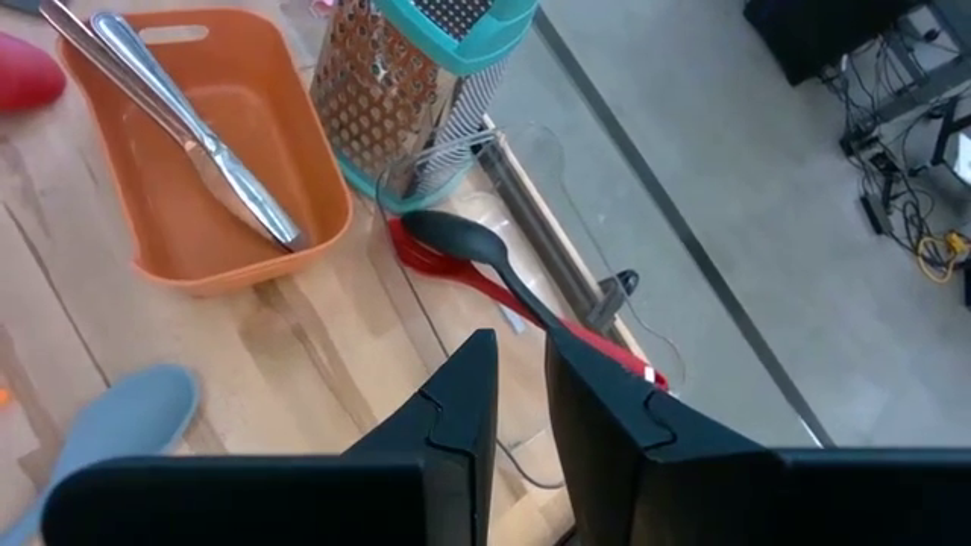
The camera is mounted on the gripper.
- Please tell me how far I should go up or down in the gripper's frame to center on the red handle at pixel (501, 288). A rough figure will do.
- It's 0.11 meters down.
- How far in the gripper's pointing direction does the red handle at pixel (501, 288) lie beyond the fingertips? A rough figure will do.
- 0.29 meters ahead.
